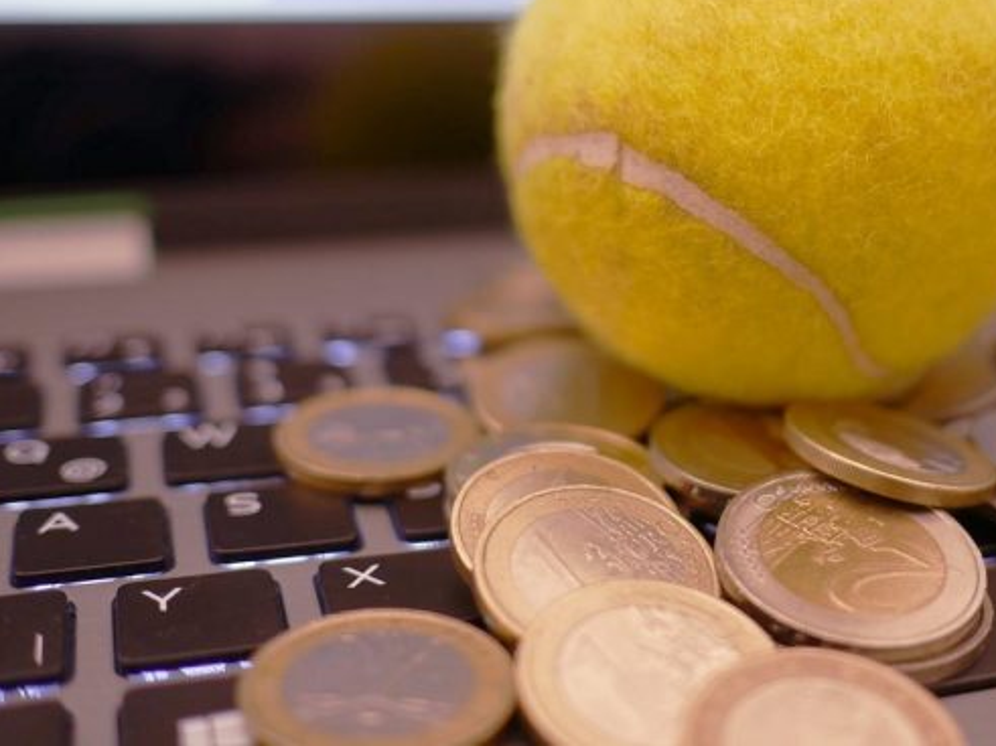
the coin at pixel (x=850, y=566) z distance from camera (metres):
0.181
d(the coin at pixel (x=850, y=566), the tennis ball at pixel (x=786, y=122)) (metres):
0.046
the coin at pixel (x=850, y=566) actual length (metres):
0.027
